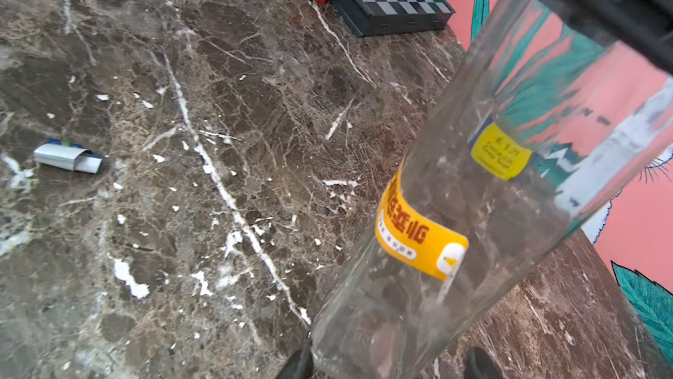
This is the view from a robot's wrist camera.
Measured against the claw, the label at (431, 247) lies right.
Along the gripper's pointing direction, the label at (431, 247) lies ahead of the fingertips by 1 inch.
